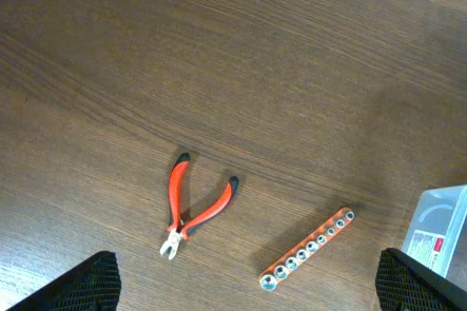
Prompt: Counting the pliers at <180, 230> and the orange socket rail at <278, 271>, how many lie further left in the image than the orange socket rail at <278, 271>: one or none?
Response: one

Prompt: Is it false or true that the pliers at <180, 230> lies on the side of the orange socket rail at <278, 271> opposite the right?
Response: true

